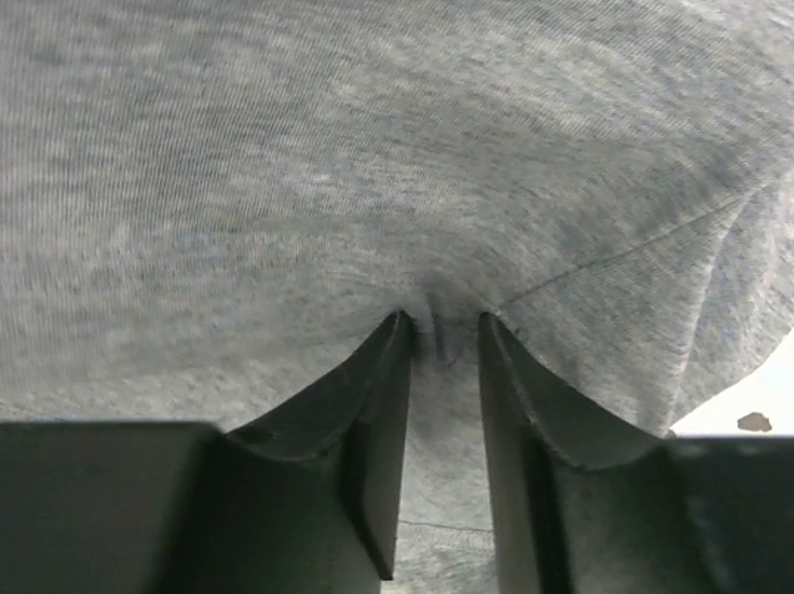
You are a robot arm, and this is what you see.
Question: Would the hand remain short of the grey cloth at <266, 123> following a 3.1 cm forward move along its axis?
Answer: No

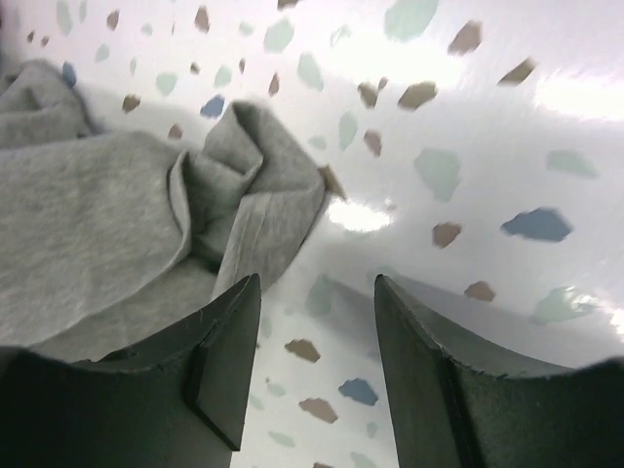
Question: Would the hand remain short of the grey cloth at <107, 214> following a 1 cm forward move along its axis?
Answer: Yes

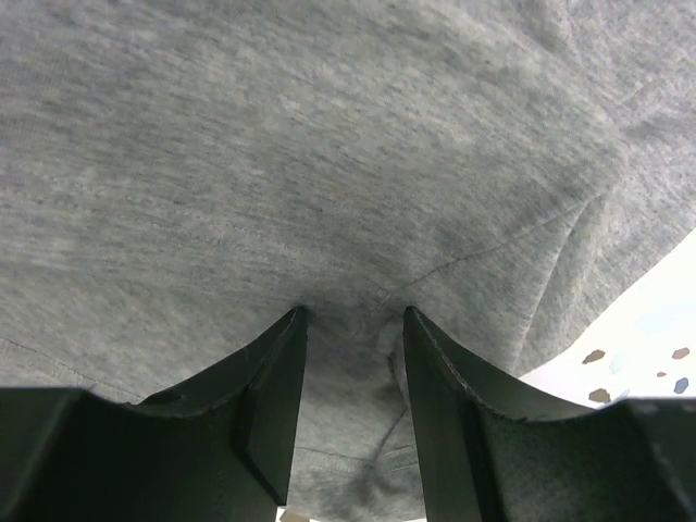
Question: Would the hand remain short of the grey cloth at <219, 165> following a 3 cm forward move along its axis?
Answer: No

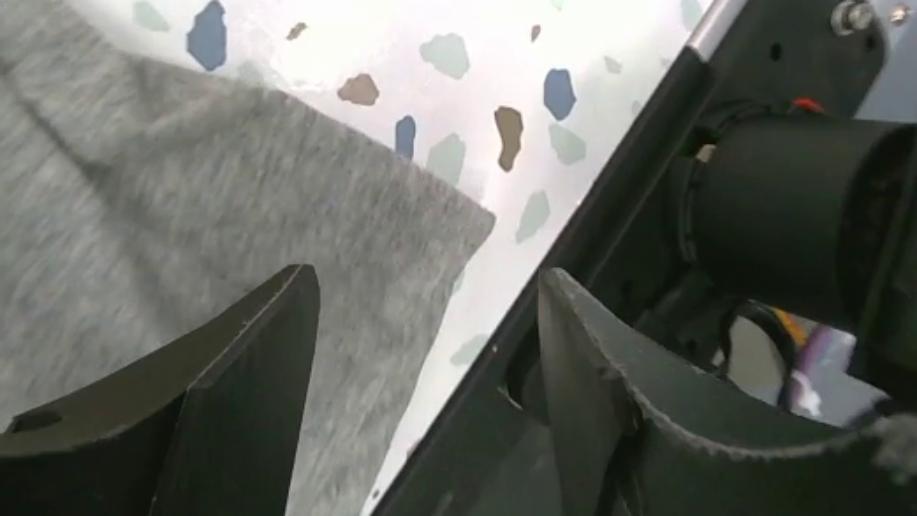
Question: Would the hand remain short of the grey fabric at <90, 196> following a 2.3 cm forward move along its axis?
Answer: No

